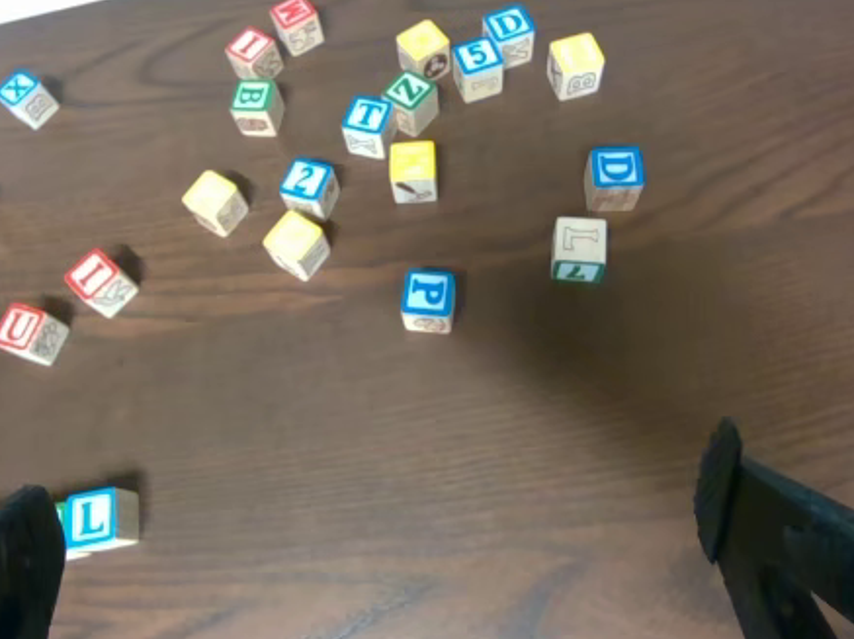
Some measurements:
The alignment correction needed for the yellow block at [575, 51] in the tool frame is 144 mm to the right and 43 mm up.
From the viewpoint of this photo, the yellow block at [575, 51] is 445 mm away.
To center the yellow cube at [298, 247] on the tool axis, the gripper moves 48 mm to the left and 72 mm down.
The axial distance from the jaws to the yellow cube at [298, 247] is 319 mm.
